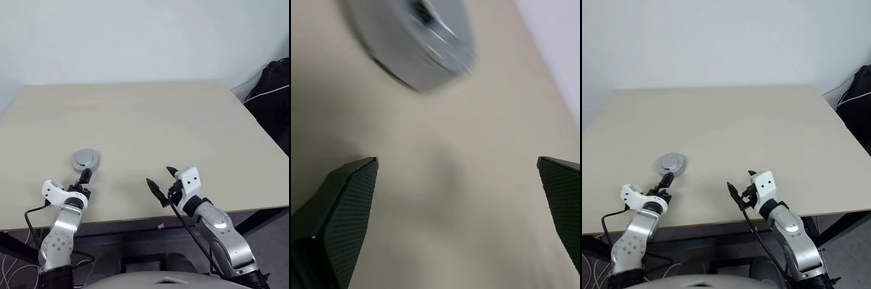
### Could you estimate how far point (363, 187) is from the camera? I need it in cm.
8.3 cm.

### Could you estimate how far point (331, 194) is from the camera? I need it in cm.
6.5 cm.

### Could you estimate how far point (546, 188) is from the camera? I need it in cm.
9.5 cm.

